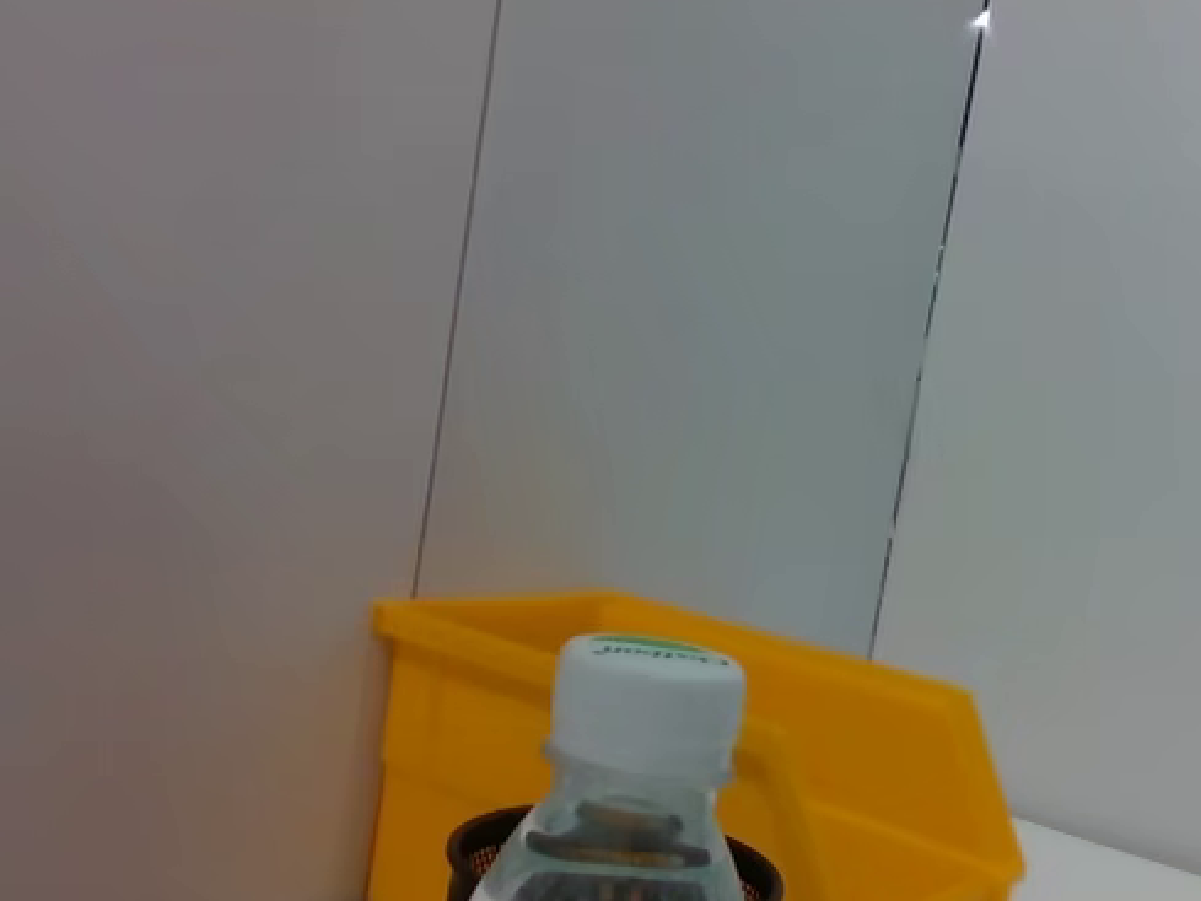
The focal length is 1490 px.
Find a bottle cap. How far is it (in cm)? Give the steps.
Position in the image: (642, 705)
Opposite edges: (553, 690), (739, 721)
Size in the image = √((739 - 553)² + (721 - 690)²) = 189 px
True size ≈ 3.1 cm
Depth = focal length · true size / size in the image = 1490 · 3.1 / 189 = 24.4 cm
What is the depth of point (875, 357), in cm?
85.5
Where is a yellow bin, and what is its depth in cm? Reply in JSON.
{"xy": [865, 786], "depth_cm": 59.3}
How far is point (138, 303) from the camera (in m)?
0.445
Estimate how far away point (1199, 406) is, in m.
0.826
